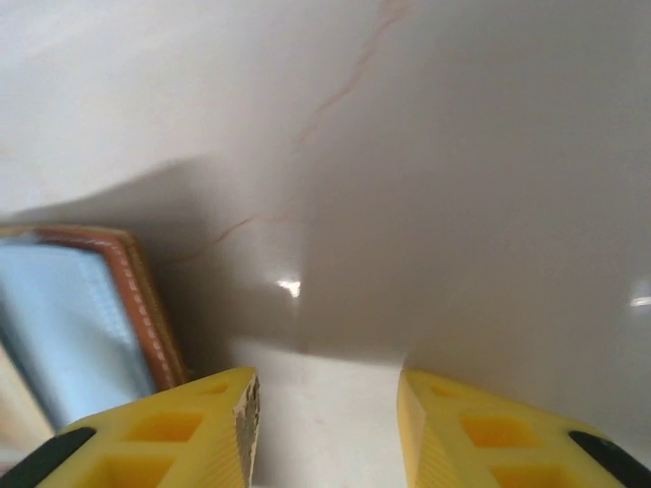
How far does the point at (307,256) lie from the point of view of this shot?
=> Looks like 3.5 inches.
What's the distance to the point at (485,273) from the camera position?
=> Its depth is about 3.0 inches.
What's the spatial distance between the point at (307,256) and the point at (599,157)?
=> They're about 2.2 inches apart.
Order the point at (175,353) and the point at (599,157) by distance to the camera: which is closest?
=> Closer: the point at (599,157)
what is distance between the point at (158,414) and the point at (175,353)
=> Approximately 1.3 inches.
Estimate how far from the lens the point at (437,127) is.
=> Around 2.7 inches.
